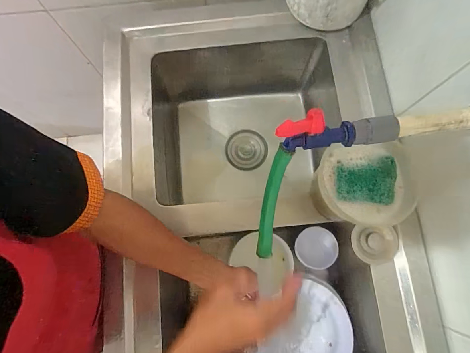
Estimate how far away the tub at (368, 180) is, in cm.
48.5
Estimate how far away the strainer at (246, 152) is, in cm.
81.7
